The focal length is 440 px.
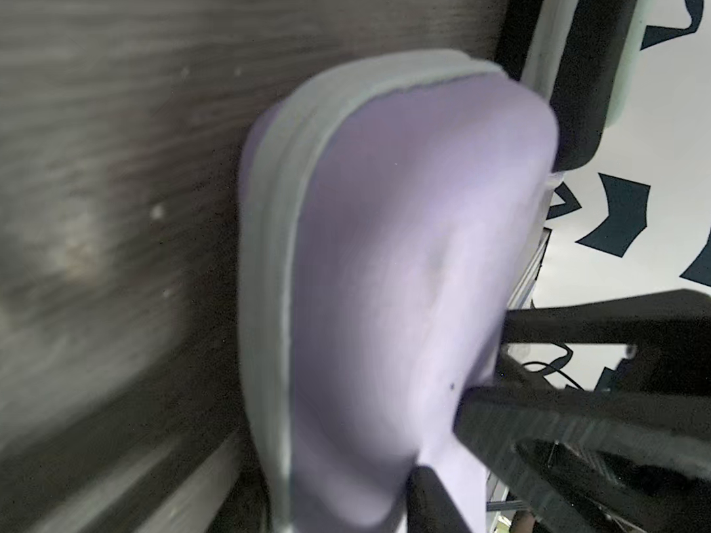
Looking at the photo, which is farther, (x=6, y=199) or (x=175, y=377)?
(x=175, y=377)

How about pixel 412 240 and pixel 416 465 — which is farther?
pixel 416 465

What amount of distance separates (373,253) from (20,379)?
0.159 ft

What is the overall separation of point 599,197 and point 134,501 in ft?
2.15

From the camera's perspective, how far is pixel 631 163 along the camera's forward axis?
1.888 feet

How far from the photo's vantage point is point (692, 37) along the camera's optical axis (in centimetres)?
50.0

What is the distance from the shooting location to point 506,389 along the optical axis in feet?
0.34

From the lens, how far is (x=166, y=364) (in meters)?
0.08

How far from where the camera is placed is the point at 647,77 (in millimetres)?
533

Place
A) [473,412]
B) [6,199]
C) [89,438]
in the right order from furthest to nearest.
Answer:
1. [473,412]
2. [89,438]
3. [6,199]

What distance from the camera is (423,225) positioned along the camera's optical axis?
0.211 feet

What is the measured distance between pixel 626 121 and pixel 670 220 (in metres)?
0.13

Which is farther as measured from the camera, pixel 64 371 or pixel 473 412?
pixel 473 412

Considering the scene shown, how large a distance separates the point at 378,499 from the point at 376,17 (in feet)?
0.30

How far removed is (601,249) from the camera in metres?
0.63

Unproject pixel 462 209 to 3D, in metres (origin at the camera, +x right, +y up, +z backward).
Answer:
(0.017, 0.009, -0.070)

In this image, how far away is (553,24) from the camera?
16.7 centimetres

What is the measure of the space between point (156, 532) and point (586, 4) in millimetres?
204

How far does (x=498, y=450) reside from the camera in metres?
0.11

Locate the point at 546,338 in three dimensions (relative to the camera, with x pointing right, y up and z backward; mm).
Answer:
(56, -20, -135)

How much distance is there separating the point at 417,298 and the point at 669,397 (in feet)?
0.24

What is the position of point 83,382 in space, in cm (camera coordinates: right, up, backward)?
(-4.0, -1.6, -6.4)

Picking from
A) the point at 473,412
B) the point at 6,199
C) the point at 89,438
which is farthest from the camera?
the point at 473,412
